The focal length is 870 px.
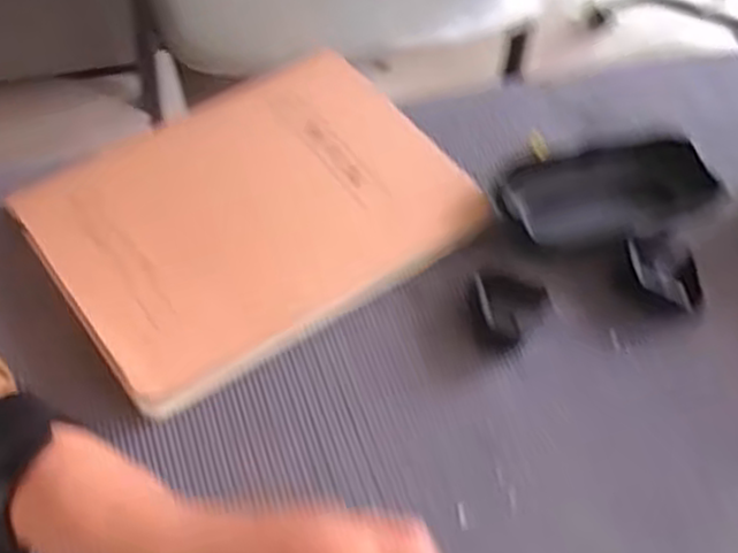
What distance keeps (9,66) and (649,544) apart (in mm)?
1174

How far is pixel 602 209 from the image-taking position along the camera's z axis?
1.466 ft

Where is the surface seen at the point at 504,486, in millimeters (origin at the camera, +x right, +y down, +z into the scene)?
(55, 87, 376)

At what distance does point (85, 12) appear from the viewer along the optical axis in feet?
3.99

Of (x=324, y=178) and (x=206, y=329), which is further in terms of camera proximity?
(x=324, y=178)

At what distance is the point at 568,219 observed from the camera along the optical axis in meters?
0.44

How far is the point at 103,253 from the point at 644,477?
25.4 cm

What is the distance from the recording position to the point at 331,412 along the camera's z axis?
0.38 m

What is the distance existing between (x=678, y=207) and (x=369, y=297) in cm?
16.3

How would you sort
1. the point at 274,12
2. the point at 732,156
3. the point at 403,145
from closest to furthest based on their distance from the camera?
1. the point at 403,145
2. the point at 732,156
3. the point at 274,12

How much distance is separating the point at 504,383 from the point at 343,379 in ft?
0.23

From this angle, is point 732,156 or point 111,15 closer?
point 732,156

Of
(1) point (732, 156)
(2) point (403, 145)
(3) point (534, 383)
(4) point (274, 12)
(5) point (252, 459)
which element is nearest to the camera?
(5) point (252, 459)

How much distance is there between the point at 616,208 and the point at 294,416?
0.19m

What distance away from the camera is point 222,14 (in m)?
1.16

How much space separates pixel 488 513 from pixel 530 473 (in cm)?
2.7

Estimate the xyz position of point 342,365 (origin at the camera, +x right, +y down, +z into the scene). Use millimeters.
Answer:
(-13, 39, 392)

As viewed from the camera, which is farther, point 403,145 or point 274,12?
point 274,12

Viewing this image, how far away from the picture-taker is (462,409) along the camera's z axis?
15.40 inches

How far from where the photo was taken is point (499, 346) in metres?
0.41

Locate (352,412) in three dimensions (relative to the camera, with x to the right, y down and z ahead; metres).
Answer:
(-0.008, 0.058, 0.381)

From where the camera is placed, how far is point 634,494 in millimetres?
383

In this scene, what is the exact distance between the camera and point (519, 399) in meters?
0.40
